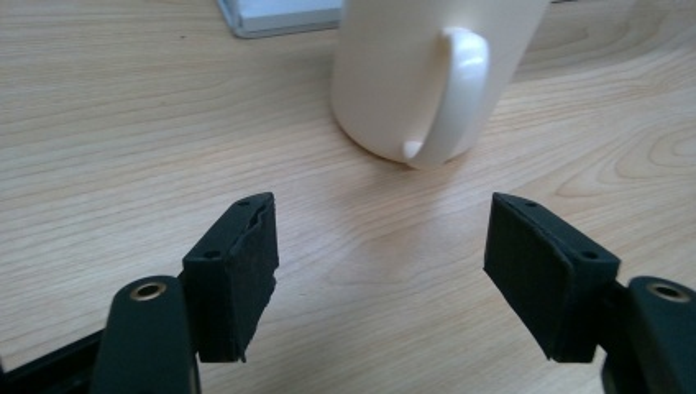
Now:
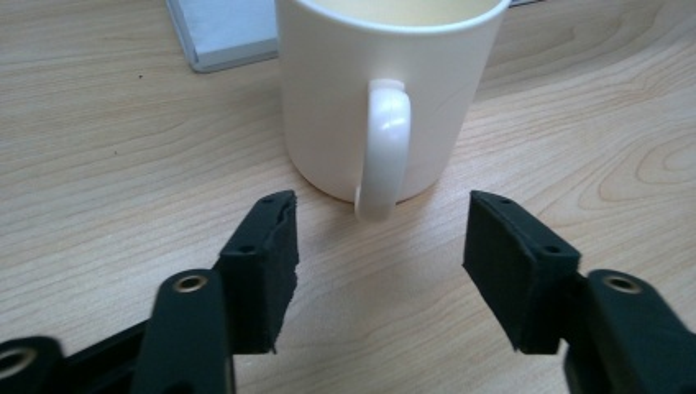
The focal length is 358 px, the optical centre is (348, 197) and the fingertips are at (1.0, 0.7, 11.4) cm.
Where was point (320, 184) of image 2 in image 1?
[365, 142]
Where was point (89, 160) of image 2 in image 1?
[137, 107]
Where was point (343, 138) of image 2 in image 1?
[402, 91]
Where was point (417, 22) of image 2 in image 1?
out of view
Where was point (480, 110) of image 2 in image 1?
[506, 92]
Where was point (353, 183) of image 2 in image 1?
[400, 139]
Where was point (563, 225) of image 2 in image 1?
[586, 195]
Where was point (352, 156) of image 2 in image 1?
[407, 111]
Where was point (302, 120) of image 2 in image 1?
[362, 74]
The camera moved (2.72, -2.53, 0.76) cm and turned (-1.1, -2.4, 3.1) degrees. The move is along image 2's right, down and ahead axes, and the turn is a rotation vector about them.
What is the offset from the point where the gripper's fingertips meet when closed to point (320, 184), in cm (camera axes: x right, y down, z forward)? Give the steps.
Match in image 1: (365, 142)
Lens distortion: small
With the camera's turn undone = (365, 142) rotated by (1.1, 2.4, -3.1) degrees = (377, 134)
Parallax in x = 377 - 320 = 57 px
Pixels from centre = 377 - 348 = 29 px
Depth = (focal length · move right - pixels from centre · move ahead) / parallax = (358 · 2.72 - 29 · 0.76) / 57 = (973.76 - 22.04) / 57 = 951.72 / 57 = 16.7 cm
Right of the camera = (x - centre x) · depth / focal length = (320 - 348) · 16.7 / 358 = -1.3 cm
Down from the camera = (y - centre y) · depth / focal length = (184 - 197) · 16.7 / 358 = -0.6 cm
From the fingertips = (right, down, depth) - fingertips = (-1.3, -0.6, 16.7) - (1.0, 0.7, 11.4) = (-2.3, -1.3, 5.3) cm
Is that point where the fingertips would close? no
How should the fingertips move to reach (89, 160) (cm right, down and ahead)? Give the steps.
Match in image 1: (137, 107)
Lens distortion: small
With the camera's turn undone = (137, 107) rotated by (1.1, 2.4, -3.1) degrees = (151, 113)
Parallax in x = 151 - 89 = 62 px
Pixels from centre = 151 - 348 = -197 px
Depth = (focal length · move right - pixels from centre · move ahead) / parallax = (358 · 2.72 - (-197) · 0.76) / 62 = (973.76 - (-149.72)) / 62 = 1123.48 / 62 = 18.1 cm
Right of the camera ≈ -13.3 cm
Down from the camera ≈ -1.9 cm
From the fingertips = (right, down, depth) - fingertips = (-13.3, -1.9, 18.1) - (1.0, 0.7, 11.4) = (-14.3, -2.6, 6.7) cm
Is that point where the fingertips would close? no
